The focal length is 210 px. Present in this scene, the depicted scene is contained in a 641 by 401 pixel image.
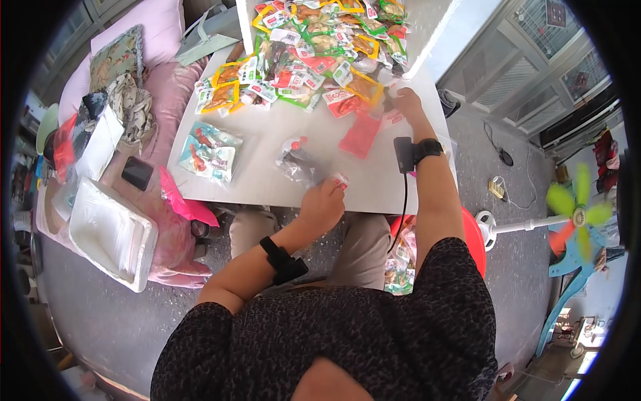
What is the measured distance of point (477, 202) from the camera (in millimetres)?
1041

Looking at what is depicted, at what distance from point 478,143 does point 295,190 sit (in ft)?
4.787

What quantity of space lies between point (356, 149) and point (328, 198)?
16.7 centimetres

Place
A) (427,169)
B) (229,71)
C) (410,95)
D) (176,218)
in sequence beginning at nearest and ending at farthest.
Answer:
(427,169) < (410,95) < (229,71) < (176,218)

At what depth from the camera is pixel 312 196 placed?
0.377m

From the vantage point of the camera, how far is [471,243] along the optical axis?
757mm

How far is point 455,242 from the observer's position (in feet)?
0.759

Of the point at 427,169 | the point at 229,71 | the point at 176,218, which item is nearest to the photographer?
the point at 427,169

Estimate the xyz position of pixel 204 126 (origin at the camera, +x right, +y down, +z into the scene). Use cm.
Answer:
(-29.2, -18.4, 42.4)

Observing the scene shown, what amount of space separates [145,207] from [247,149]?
375mm

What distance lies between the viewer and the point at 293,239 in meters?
0.358

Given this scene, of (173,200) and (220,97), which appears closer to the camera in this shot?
(173,200)

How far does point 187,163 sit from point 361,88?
48.8 centimetres

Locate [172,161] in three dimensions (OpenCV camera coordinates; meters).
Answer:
(-0.386, -0.102, 0.418)

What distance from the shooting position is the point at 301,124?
47.4 centimetres

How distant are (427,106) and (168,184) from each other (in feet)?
2.514

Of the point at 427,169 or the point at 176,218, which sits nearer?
the point at 427,169

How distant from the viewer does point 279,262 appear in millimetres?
358

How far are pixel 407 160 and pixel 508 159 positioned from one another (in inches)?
62.88

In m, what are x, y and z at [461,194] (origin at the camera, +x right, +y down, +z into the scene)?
(0.848, -0.038, 1.032)

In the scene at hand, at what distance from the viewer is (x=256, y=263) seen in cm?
31.7

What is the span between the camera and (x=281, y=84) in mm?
449

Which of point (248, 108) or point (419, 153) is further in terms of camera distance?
point (248, 108)
